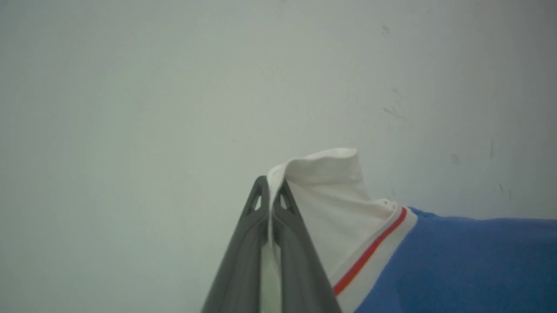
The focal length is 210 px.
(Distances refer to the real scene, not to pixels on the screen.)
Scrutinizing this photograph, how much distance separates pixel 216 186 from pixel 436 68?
0.336 metres

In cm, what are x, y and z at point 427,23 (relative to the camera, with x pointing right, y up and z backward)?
(21.5, 18.1, -29.7)

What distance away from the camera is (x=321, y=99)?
0.935ft

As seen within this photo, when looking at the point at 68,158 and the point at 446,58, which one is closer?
the point at 68,158

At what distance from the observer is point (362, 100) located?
295 mm

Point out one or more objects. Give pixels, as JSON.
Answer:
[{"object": "small elongated cut-out", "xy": [257, 201]}, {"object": "white sleeve", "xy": [330, 204]}]

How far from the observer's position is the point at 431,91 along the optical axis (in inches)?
11.72

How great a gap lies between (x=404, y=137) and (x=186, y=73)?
1.001 ft

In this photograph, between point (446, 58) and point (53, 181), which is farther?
point (446, 58)

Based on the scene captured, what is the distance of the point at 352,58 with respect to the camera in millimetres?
297

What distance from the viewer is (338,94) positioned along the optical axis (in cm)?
29.1

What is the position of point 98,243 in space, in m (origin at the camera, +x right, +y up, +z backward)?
(-0.174, -0.091, -0.202)

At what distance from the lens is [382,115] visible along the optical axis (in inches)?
11.76

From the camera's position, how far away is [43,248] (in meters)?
0.196

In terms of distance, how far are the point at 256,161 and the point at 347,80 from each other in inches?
6.74

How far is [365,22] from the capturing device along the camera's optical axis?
29.8 centimetres

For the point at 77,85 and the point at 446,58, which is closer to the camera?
the point at 77,85

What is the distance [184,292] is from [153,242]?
60mm
